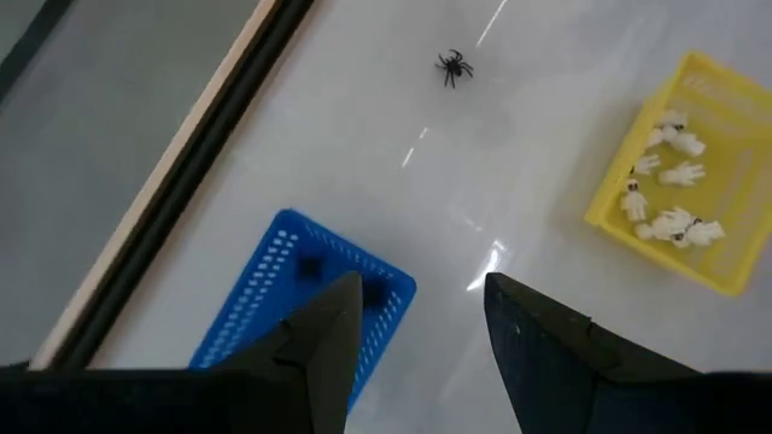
<question>From fingertips to the blue basket at (280, 297), what's the distance? Roughly is fine. Use a full sentence.</question>
<answer>The blue basket at (280, 297) lies roughly 24 cm from the fingertips.</answer>
<question>Along the approach direction, how far is the yellow basket at (726, 157) past the fingertips? Roughly is fine. Use a full sentence.</question>
<answer>Counting only the direction the gripper points, the yellow basket at (726, 157) is ahead of the jaw tips by 24 cm.</answer>
<question>I need to center on the yellow basket at (726, 157). Shift left or right? Use a full sentence.</question>
<answer>With respect to the fingers, the yellow basket at (726, 157) is located on the right.</answer>
